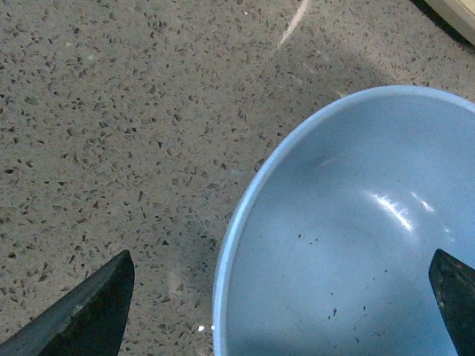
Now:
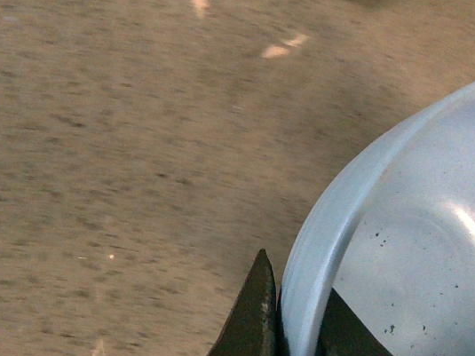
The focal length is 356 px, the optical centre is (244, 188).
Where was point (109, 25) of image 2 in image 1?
[267, 72]
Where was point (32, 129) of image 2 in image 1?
[195, 175]
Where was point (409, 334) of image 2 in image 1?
moved
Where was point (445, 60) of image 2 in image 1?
out of view
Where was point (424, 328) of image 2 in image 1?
moved
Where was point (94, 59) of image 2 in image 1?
[253, 106]
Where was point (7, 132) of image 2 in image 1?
[173, 178]
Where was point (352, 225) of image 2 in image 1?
moved
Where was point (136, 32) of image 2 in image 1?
[290, 81]
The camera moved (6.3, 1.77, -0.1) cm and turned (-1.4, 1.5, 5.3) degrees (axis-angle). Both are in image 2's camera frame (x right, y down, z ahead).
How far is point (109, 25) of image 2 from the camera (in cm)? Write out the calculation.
Same point in image 1: (267, 72)
Lens distortion: small
Corrected for the turn = (267, 72) rotated by (1.4, -1.5, -5.3) degrees = (247, 61)
Disparity in x = 247 - 109 = 138 px
Pixels from centre = 247 - 244 = 3 px
Depth = (focal length · move right - pixels from centre · move ahead) / disparity = (356 · 6.3 - 3 · (-0.1)) / 138 = (2242.8 - (-0.3)) / 138 = 2243.1 / 138 = 16.3 cm
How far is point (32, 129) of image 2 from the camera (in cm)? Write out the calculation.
Same point in image 1: (195, 175)
Lens distortion: small
Corrected for the turn = (195, 175) rotated by (1.4, -1.5, -5.3) degrees = (184, 171)
Disparity in x = 184 - 32 = 152 px
Pixels from centre = 184 - 244 = -60 px
Depth = (focal length · move right - pixels from centre · move ahead) / disparity = (356 · 6.3 - (-60) · (-0.1)) / 152 = (2242.8 - 6) / 152 = 2236.8 / 152 = 14.7 cm
